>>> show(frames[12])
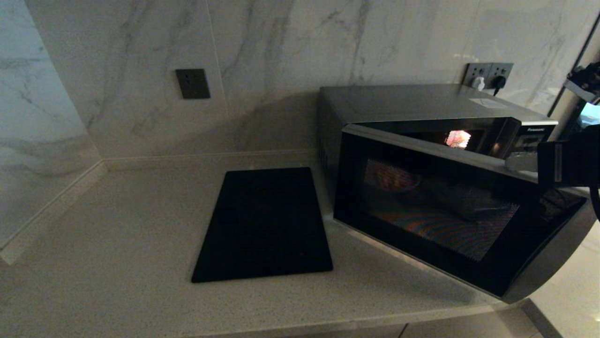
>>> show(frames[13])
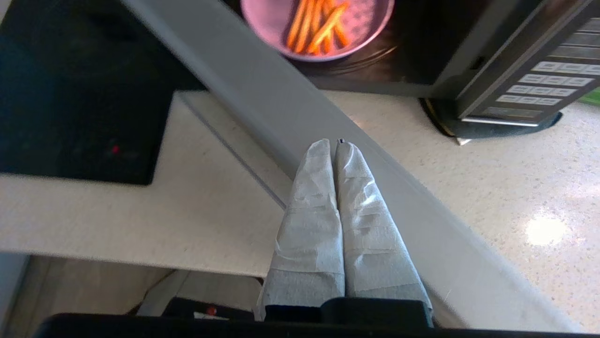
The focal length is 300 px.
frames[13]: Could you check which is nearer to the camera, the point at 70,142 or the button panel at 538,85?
The button panel at 538,85, it seems.
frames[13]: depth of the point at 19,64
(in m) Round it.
Around 0.42 m.
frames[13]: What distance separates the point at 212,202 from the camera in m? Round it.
I'd say 0.37 m.
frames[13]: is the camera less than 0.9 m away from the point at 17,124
Yes.
